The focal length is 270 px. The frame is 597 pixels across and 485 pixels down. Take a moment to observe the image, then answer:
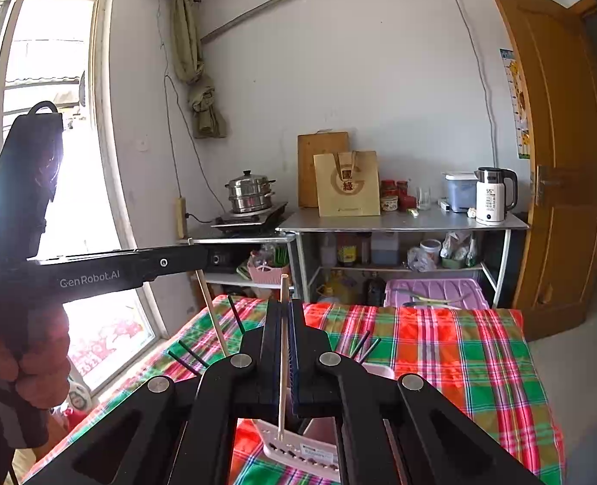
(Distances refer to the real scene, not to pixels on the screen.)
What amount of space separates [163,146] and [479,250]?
1.891 meters

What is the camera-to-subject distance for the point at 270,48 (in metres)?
1.349

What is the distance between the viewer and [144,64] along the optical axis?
3.454ft

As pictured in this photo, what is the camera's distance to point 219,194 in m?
1.753

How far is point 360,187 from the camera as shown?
124.3cm

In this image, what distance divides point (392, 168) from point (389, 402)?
1.502m

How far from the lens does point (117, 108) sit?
984mm

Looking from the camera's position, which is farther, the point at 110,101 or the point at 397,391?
the point at 110,101

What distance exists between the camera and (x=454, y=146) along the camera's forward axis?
122.9cm

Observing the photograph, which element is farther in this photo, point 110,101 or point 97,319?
point 97,319

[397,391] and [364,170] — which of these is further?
[364,170]

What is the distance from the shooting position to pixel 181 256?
6.41 inches

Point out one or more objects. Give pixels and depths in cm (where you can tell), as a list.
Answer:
- window (75,203)
- basket (304,446): 21.9 cm

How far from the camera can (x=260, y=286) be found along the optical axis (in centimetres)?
136.7

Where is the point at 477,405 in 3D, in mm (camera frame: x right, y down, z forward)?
(278, 247, 276)

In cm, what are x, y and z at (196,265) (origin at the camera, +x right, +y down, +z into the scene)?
(-7.0, 1.6, 17.2)

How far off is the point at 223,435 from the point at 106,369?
5.588 feet

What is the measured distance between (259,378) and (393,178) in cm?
150.6
